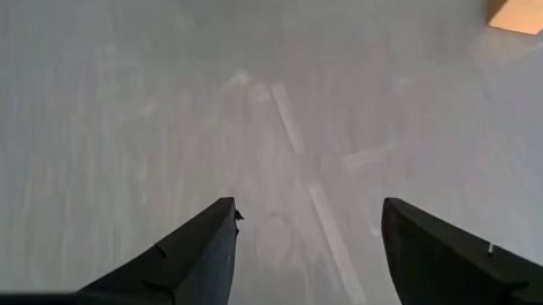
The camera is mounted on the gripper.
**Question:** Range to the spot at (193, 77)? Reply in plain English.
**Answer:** The distance between the lens and the spot at (193, 77) is 0.222 metres.

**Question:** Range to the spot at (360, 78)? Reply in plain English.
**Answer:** The distance between the lens and the spot at (360, 78) is 0.222 metres.

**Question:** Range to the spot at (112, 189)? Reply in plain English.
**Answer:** The distance between the lens and the spot at (112, 189) is 0.196 metres.

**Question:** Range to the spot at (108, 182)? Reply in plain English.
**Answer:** The distance between the lens and the spot at (108, 182) is 0.197 metres.

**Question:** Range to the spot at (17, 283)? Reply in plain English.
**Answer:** The distance between the lens and the spot at (17, 283) is 0.178 metres.

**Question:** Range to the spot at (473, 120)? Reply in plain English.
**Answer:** The distance between the lens and the spot at (473, 120) is 0.213 metres.

